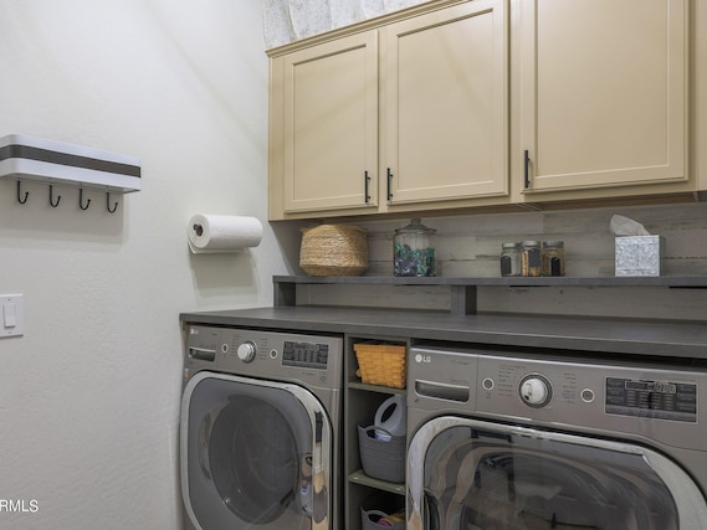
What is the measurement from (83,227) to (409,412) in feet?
3.98

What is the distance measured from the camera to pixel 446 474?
1.38 metres

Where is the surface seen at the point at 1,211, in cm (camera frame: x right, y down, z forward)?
(-103, -16, 146)

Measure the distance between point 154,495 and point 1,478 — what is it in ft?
1.86

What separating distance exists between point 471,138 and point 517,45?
35 cm

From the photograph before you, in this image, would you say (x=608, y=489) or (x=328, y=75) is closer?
(x=608, y=489)

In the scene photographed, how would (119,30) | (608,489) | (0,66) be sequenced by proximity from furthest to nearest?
(119,30), (0,66), (608,489)

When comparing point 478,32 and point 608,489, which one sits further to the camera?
point 478,32

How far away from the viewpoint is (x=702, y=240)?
1.77 meters

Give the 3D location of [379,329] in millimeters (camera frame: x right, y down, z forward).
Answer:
(80, 200, 1558)

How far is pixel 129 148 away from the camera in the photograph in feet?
5.92

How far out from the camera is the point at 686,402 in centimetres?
110

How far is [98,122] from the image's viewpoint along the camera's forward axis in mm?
1706

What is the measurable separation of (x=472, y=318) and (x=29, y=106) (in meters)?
1.62

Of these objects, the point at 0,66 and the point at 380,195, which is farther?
the point at 380,195

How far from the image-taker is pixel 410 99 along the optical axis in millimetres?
2002

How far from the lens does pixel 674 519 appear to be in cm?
111

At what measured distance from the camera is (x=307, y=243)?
2304 millimetres

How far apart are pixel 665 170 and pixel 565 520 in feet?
3.48

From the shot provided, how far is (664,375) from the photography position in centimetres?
113

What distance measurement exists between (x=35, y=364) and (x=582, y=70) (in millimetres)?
1978

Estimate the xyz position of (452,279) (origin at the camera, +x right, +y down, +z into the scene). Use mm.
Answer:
(390, 58, 1976)

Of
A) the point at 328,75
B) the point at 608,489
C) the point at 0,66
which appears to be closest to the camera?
the point at 608,489
